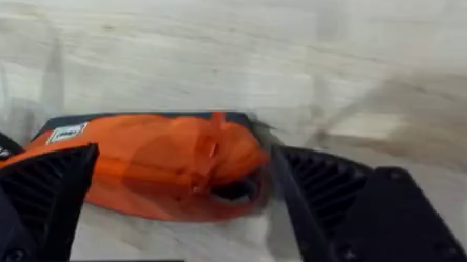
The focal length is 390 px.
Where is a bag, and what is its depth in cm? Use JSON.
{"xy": [154, 172], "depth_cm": 24.9}
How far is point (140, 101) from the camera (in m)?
0.358
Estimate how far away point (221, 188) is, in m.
0.250
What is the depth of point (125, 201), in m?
0.288
